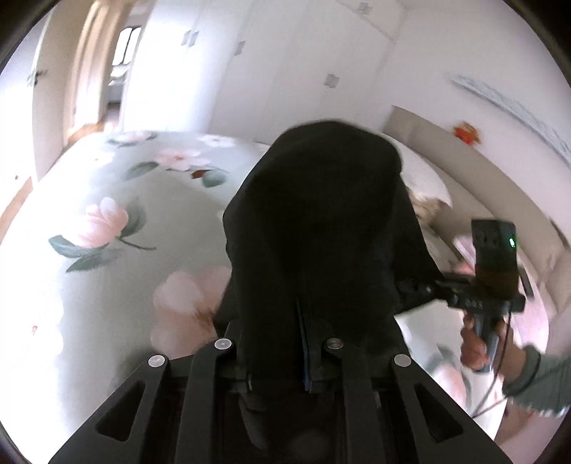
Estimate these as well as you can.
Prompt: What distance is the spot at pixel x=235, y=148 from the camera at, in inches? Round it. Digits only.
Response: 37

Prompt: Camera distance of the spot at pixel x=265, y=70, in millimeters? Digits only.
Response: 1323

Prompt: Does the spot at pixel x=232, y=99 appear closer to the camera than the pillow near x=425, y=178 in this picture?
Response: No

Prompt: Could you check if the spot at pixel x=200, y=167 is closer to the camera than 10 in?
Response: No

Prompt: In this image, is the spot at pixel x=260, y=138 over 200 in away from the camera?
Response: No

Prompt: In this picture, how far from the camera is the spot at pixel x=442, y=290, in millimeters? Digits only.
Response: 161

